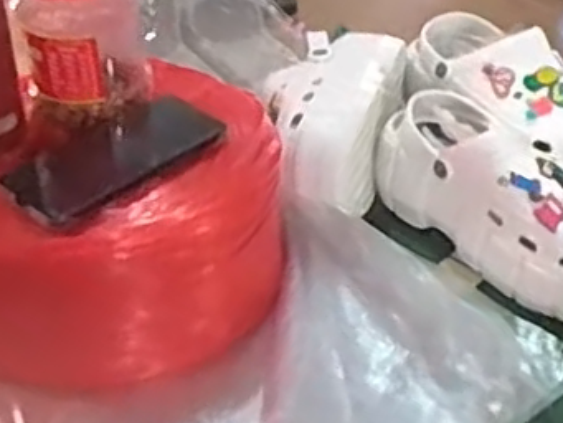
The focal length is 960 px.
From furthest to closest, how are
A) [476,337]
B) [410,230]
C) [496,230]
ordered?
[410,230], [496,230], [476,337]

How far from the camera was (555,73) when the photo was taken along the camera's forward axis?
2.864ft

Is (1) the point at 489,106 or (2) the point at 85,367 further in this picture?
(1) the point at 489,106

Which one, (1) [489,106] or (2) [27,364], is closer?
(2) [27,364]

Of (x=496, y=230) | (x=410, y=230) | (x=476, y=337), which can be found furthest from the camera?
(x=410, y=230)

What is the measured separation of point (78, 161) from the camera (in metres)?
0.78

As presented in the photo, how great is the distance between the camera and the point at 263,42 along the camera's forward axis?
3.410 ft

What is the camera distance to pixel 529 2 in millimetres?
1246

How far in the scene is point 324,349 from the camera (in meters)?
0.68

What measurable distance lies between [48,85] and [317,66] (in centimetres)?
26.8

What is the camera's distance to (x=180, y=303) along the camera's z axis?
705mm

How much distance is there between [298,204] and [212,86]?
0.12m

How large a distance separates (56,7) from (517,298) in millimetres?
439

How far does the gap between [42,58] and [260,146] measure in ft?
0.57

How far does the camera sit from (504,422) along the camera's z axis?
2.125ft

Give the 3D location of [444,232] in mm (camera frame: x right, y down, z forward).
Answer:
(139, 17, 814)

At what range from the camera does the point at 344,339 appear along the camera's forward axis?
71.0cm

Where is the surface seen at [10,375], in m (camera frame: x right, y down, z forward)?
(-0.199, 0.120, 0.725)

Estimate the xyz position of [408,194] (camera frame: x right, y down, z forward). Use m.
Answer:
(0.112, -0.015, 0.836)

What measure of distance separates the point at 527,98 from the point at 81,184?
407mm

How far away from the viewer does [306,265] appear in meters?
0.79

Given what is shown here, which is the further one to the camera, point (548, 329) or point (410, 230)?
point (410, 230)

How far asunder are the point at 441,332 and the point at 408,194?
0.545 ft
